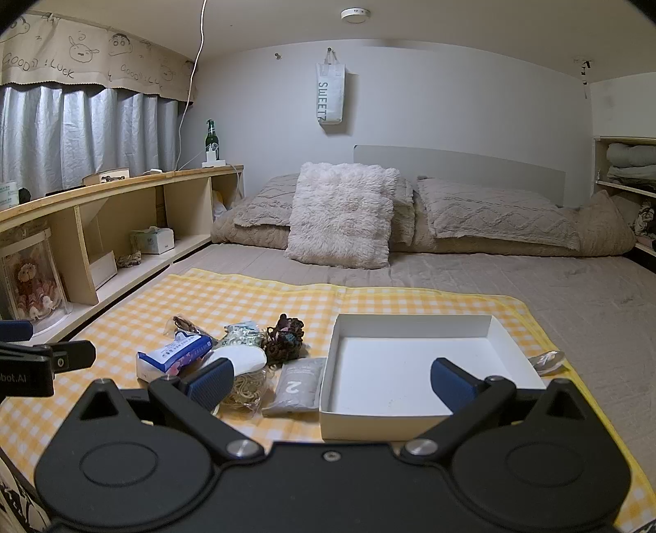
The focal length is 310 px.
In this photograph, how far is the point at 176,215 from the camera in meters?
1.19

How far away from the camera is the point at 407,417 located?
0.32 metres

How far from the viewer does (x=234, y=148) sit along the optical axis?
139.6 centimetres

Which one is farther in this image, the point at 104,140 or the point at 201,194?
the point at 201,194

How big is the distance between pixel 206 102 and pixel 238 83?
0.20 meters

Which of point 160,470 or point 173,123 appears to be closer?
point 160,470

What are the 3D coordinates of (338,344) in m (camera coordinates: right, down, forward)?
(0.007, 0.112, 0.564)

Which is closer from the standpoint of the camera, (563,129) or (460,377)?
(460,377)

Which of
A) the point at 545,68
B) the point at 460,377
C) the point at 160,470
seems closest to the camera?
the point at 160,470

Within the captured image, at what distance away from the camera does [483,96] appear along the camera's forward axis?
1.16 m

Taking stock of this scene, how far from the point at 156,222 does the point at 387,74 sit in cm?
125.6

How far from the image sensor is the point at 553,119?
113.3 centimetres

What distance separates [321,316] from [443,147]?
109.9 centimetres

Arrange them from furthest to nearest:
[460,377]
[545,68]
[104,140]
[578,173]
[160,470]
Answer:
1. [578,173]
2. [545,68]
3. [104,140]
4. [460,377]
5. [160,470]

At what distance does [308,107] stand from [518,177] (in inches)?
43.72

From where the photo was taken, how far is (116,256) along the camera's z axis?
2.959 ft

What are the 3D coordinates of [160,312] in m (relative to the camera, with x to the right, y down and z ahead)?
(-0.412, 0.067, 0.634)

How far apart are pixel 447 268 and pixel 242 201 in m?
0.87

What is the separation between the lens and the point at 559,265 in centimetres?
94.0

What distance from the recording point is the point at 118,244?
2.980 feet

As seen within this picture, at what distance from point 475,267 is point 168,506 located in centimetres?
105.5

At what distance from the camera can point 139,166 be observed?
3.405 ft

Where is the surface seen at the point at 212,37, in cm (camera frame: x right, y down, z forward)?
(-56.0, -112.7, 96.3)
